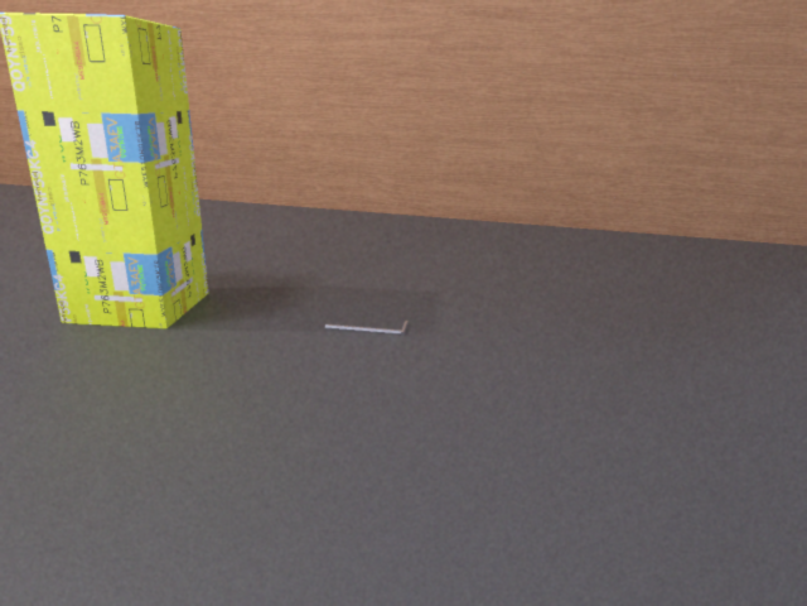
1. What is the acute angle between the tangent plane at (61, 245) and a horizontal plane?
About 90°.
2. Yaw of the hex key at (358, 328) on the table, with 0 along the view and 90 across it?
About 82°.
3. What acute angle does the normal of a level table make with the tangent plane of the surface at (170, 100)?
About 0°.
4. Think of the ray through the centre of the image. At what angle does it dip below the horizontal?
About 21°.
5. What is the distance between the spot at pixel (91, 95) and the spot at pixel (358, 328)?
About 24.7 centimetres.
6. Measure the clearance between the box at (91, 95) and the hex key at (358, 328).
About 12.2 centimetres.
